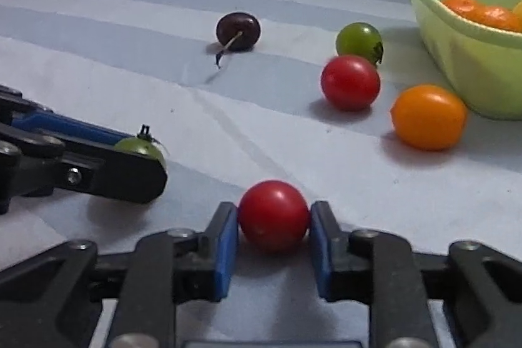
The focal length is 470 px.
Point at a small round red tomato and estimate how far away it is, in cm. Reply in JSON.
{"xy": [273, 215], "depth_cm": 14.1}
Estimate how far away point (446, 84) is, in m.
0.266
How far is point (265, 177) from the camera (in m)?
0.196
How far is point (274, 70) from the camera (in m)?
0.286
